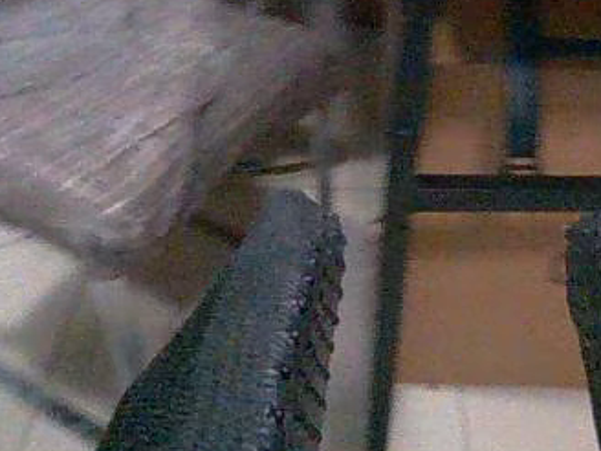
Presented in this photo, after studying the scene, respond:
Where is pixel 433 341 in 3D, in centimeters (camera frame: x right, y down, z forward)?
(16.2, 14.0, 90.6)

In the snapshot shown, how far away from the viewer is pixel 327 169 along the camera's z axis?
0.991m

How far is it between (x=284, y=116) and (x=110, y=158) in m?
0.210

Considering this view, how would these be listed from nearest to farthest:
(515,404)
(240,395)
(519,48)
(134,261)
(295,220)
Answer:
(240,395) < (295,220) < (519,48) < (134,261) < (515,404)

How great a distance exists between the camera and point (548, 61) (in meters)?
0.573

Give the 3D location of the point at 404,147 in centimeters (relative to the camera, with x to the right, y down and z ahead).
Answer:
(7.7, -5.8, 54.5)

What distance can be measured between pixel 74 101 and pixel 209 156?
0.479ft

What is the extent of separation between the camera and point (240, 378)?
6.7cm

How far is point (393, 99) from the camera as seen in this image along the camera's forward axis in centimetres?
51.3

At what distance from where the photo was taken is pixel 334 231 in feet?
0.315

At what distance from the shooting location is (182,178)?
2.349 feet

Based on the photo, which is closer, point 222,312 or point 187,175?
point 222,312

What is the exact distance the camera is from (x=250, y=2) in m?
1.057

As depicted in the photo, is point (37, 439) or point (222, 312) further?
point (37, 439)

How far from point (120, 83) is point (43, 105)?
7.6 cm

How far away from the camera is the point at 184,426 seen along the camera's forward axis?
64 millimetres

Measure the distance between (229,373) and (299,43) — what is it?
2.664 ft

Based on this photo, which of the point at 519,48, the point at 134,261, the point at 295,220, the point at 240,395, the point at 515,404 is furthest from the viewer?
the point at 515,404

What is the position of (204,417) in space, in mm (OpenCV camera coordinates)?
(-8, 16, 64)

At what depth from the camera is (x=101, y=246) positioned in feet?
2.172

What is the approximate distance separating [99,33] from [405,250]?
467mm

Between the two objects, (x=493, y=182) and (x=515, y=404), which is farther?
(x=515, y=404)

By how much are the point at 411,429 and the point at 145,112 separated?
51.3cm
